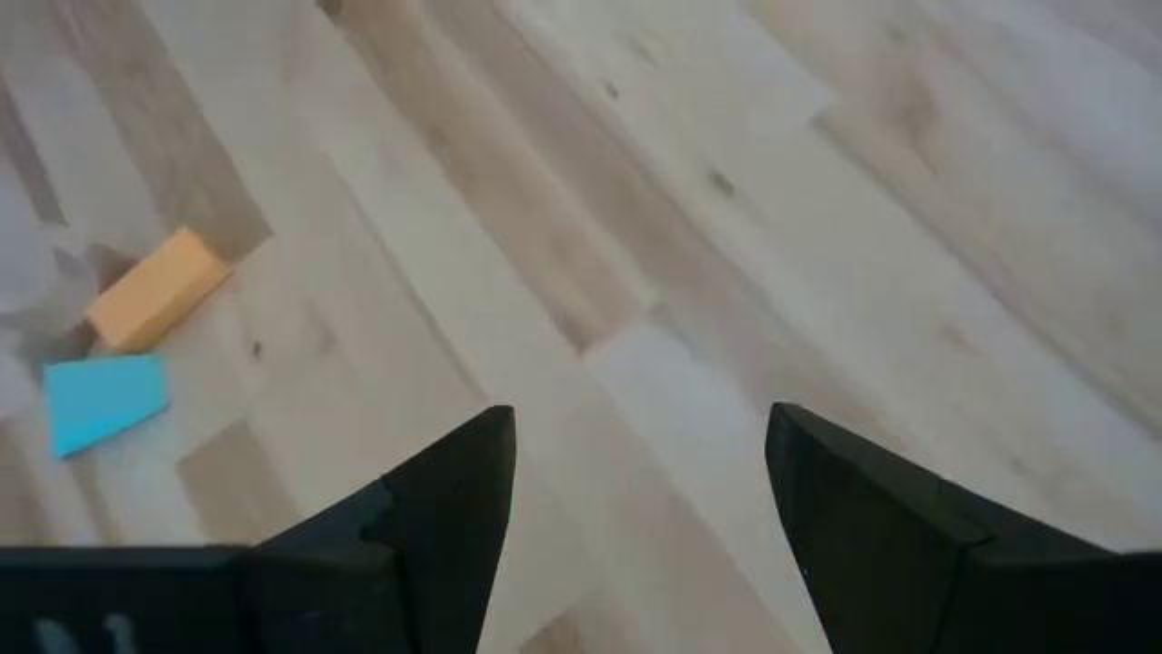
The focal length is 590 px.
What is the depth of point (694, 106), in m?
0.290
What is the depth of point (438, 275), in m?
0.278
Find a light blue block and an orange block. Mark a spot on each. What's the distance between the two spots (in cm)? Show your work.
Light blue block: at (106, 400), depth ≈ 26.1 cm
Orange block: at (162, 289), depth ≈ 27.6 cm
Offset in the image plane ≈ 5.3 cm
Depth offset = 27.6 − 26.1 = 1.5 cm
Total distance = √(offset in the image plane² + depth offset²) = √(5.3² + 1.5²) = 5.5 cm
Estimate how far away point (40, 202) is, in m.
0.321
